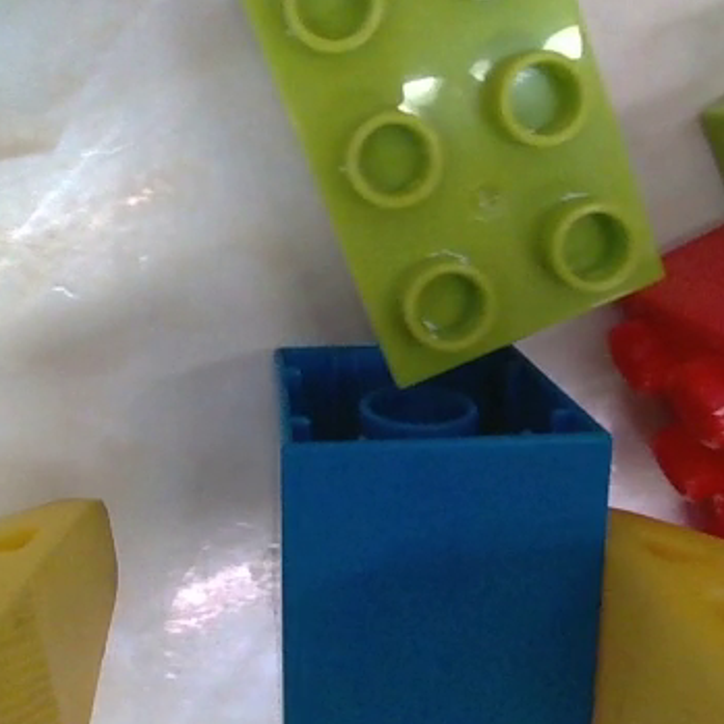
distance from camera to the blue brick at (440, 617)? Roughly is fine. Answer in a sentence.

The range from the camera to the blue brick at (440, 617) is 3 in.

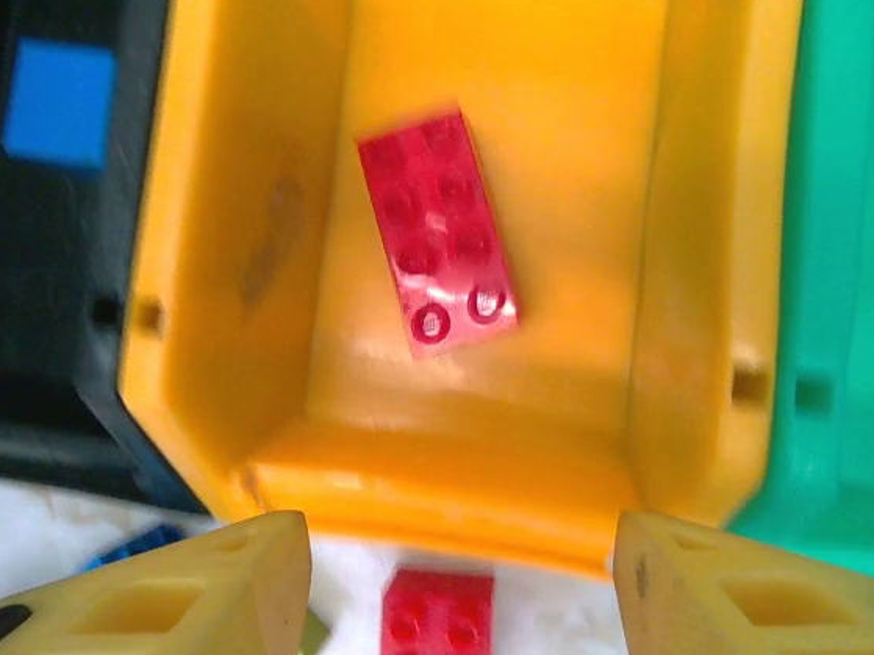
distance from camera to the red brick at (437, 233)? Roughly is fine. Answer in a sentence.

The range from the camera to the red brick at (437, 233) is 7 in.

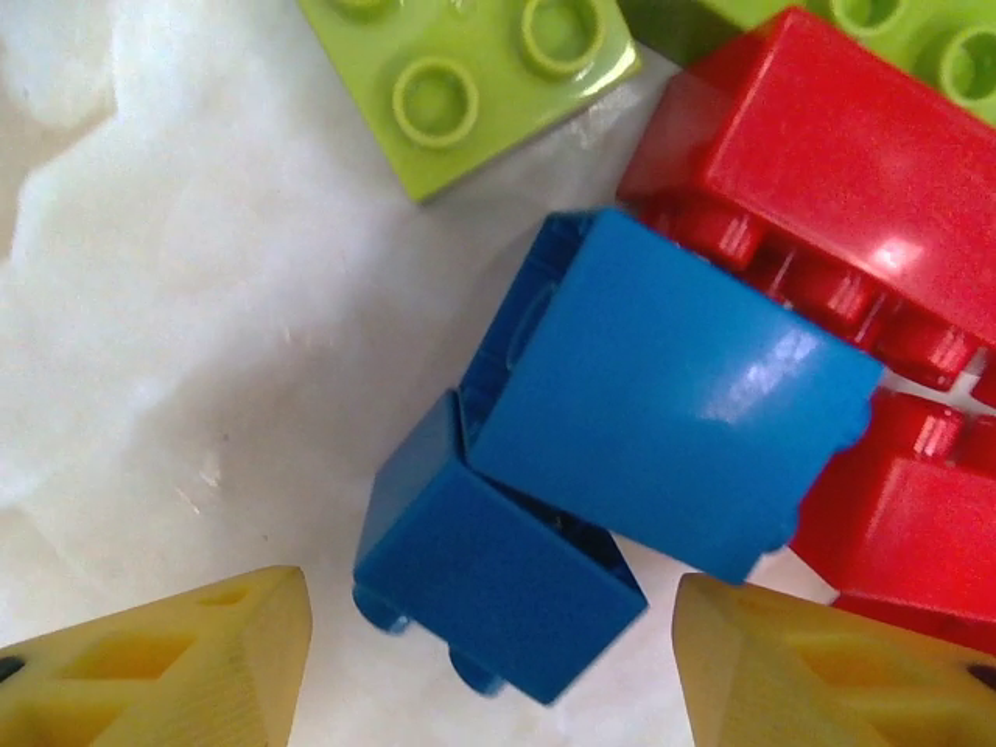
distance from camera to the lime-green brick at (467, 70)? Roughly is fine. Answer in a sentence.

The range from the camera to the lime-green brick at (467, 70) is 3 in.

